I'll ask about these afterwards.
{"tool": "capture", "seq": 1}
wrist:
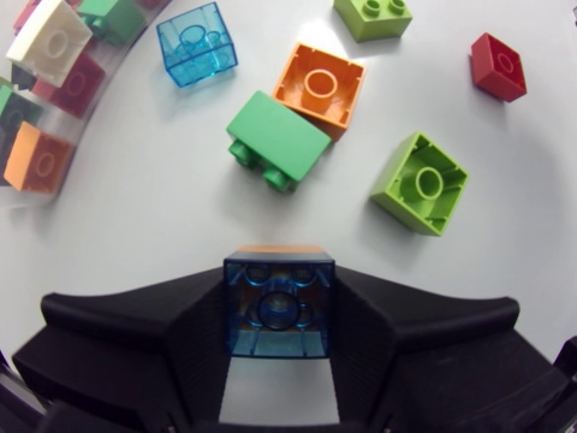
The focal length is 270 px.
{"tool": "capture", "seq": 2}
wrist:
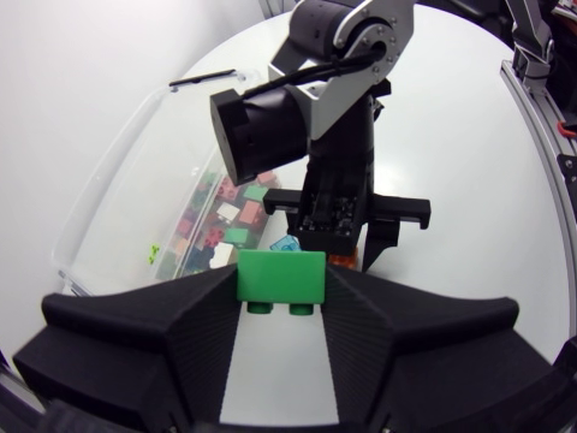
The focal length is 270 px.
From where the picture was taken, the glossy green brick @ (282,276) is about 4 inches away.
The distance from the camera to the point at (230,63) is 27 inches.
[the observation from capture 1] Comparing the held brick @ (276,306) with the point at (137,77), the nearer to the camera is the held brick @ (276,306).
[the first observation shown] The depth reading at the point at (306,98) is 4 inches.
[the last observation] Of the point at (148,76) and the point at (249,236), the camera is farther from the point at (148,76).
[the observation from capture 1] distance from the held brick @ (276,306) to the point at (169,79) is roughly 5 inches
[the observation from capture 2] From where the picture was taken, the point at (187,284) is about 3 inches away.
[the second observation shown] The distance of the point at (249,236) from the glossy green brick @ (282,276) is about 10 inches.
